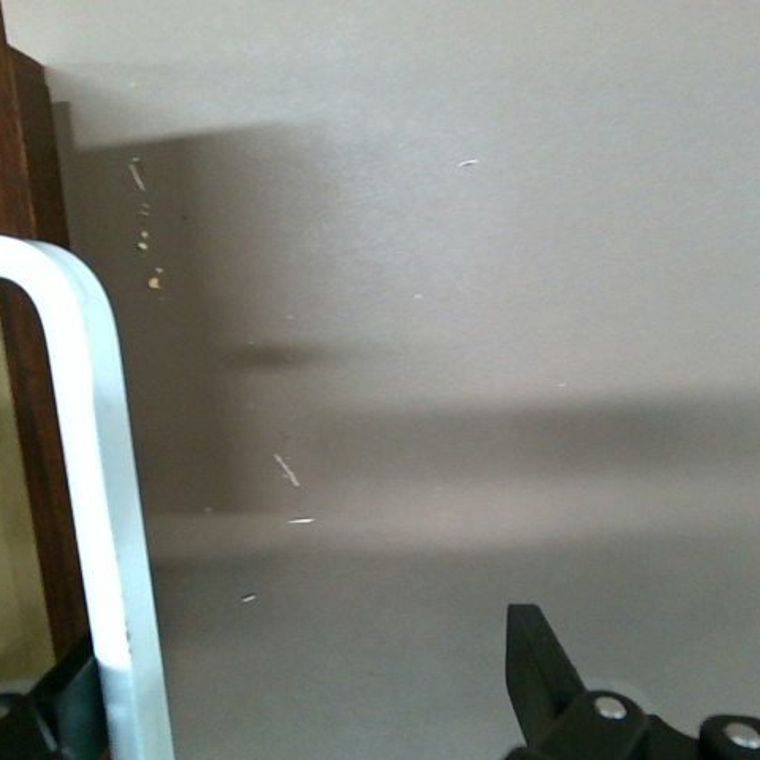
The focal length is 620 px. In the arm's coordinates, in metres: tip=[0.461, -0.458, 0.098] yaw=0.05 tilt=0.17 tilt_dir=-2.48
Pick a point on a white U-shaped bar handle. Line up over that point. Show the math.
White U-shaped bar handle: pixel (70, 300)
Going straight down, the gripper lands at: (375, 485)
Offset right in the picture ~ -0.038 m
Offset up in the picture ~ 0.088 m
Picture right, in the arm's axes = (cos(yaw), sin(yaw)) = (cos(0.05), sin(0.05)) = (0.999, 0.050)
Picture up, in the arm's axes = (-sin(yaw), cos(yaw)) = (-0.050, 0.999)
Move = offset right * picture right + offset up * picture up = -0.038 * (0.999, 0.050) + 0.088 * (-0.050, 0.999) = (-0.042, 0.086) m
Target = tip + move = (0.461, -0.458) + (-0.042, 0.086) = (0.419, -0.372) m
Length of the move = sqrt((-0.042)**2 + 0.086**2) = 0.096 m
Lined up before the move (within 0.02 m)? 0.096 >= 0.02, so no
